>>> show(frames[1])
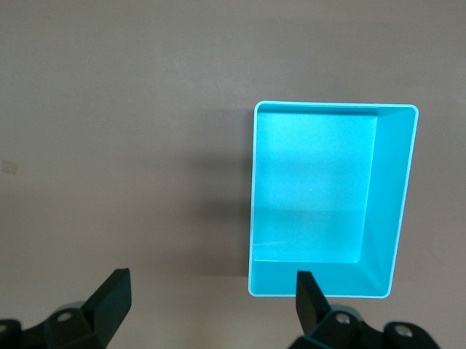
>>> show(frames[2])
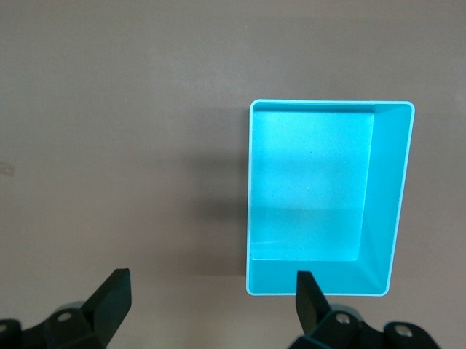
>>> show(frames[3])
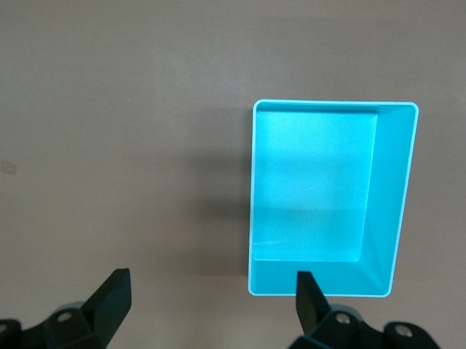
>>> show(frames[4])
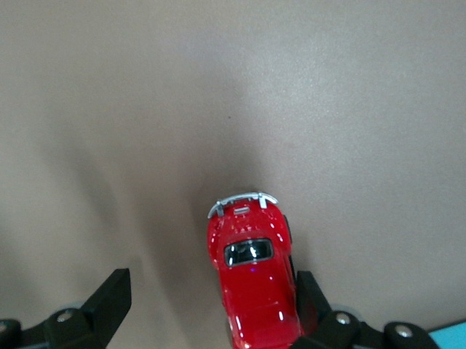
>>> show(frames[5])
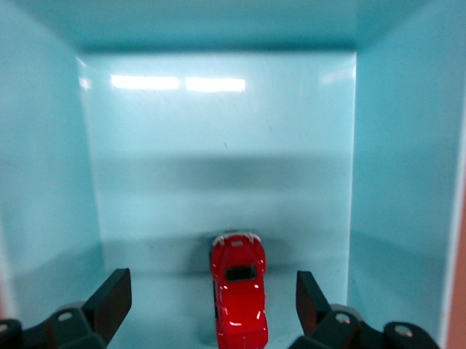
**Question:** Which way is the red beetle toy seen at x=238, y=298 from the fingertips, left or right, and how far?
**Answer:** right by 1.5 centimeters

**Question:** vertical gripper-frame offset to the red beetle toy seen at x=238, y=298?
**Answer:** down by 4.0 centimeters

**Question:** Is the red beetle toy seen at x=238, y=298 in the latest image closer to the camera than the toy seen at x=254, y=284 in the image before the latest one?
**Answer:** no

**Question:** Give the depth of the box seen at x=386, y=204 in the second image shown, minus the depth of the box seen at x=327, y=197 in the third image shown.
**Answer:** -7.2 centimeters

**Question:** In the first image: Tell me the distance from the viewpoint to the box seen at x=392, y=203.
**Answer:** 45.3 centimeters

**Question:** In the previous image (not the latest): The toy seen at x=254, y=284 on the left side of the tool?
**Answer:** no

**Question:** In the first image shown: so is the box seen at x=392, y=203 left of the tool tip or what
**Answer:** no

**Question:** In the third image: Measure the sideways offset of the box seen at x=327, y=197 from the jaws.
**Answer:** right by 19.1 centimeters

